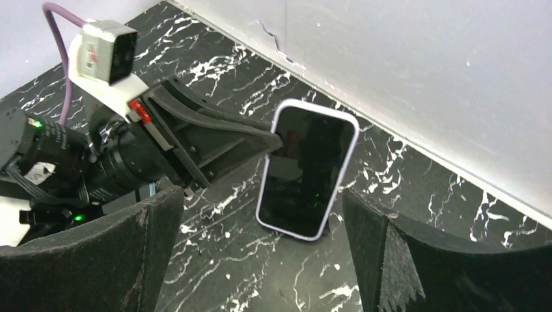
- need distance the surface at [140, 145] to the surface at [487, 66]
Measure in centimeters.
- Roughly 34.3 cm.
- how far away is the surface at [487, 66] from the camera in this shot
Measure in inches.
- Roughly 11.0 in.
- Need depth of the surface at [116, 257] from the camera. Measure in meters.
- Roughly 0.085 m.
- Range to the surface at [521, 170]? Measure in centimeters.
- Roughly 32.4 cm.
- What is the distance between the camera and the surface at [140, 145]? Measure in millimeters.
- Roughly 246 mm.
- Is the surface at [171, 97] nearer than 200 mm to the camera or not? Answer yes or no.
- No.
